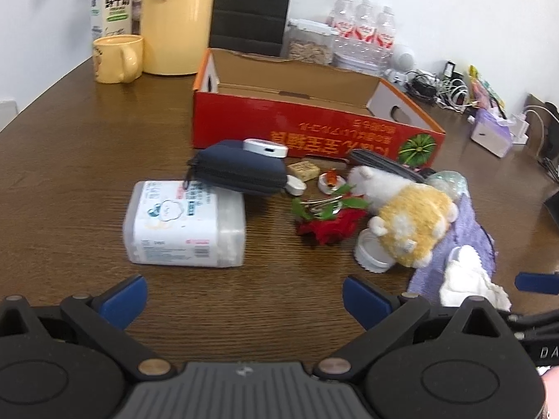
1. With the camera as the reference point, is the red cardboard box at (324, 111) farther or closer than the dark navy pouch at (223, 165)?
farther
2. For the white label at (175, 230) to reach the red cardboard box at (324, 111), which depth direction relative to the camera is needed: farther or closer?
farther
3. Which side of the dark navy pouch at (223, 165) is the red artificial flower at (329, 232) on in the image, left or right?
right
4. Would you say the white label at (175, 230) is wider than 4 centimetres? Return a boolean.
true
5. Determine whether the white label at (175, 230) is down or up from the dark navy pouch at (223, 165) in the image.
down
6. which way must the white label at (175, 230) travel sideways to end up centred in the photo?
right
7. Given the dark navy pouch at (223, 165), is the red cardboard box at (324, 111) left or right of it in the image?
right
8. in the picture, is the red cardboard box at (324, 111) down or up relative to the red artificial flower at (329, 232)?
up
